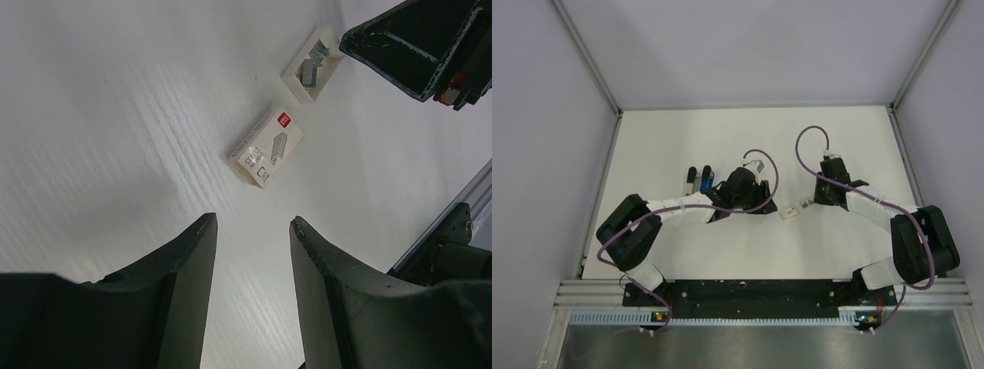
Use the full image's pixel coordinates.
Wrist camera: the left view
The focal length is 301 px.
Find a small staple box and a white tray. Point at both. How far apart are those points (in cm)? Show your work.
Small staple box: at (267, 145), depth ≈ 20.6 cm
White tray: at (328, 40), depth ≈ 23.2 cm
Difference across the image ≈ 9.9 cm
Depth difference = 23.2 − 20.6 = 2.6 cm
Distance = √(difference across the image² + depth difference²) = √(9.9² + 2.6²) = 10.2 cm
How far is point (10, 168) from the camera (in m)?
0.14
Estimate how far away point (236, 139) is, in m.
0.21
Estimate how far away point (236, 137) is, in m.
0.21
